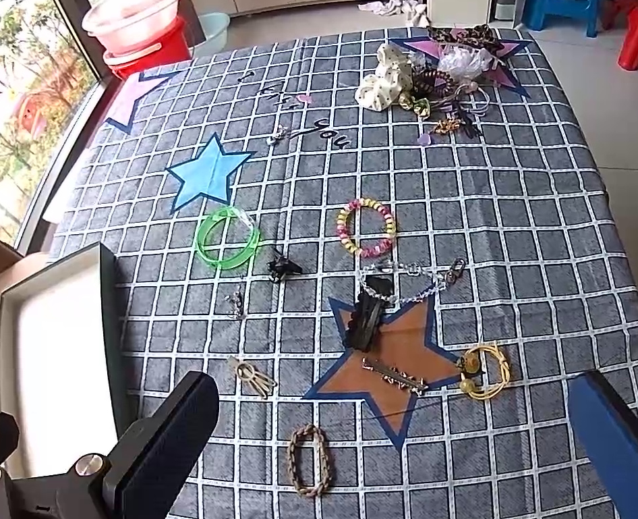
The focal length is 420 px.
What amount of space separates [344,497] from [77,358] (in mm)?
349

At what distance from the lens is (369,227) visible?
1.479ft

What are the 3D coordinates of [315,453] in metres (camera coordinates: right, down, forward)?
(-0.009, 0.176, 0.350)

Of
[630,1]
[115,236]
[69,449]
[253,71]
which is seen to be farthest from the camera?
[630,1]

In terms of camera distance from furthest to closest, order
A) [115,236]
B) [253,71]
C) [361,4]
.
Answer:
[361,4], [253,71], [115,236]

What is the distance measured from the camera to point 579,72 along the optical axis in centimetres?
127.7

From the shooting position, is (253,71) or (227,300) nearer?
(227,300)

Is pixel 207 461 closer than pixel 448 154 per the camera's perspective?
Yes

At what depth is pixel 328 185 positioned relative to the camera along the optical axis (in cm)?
48.8

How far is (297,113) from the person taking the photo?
0.56 m

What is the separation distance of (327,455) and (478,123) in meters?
0.44

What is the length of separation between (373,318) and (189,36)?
1624mm

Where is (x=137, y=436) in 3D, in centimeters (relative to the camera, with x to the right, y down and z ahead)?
(-4.5, 4.1, 8.6)

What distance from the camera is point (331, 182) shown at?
0.49 meters

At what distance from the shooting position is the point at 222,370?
405mm

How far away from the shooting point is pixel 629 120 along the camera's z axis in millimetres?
1126

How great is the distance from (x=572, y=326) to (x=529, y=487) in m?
0.17

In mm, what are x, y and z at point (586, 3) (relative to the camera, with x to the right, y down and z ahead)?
(1093, -1128, 1253)

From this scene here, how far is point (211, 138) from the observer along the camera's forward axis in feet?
1.88

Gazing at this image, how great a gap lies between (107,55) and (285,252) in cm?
138.5

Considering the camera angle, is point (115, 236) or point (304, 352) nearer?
point (304, 352)

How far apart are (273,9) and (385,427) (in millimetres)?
1937

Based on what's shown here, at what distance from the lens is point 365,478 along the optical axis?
0.33 m
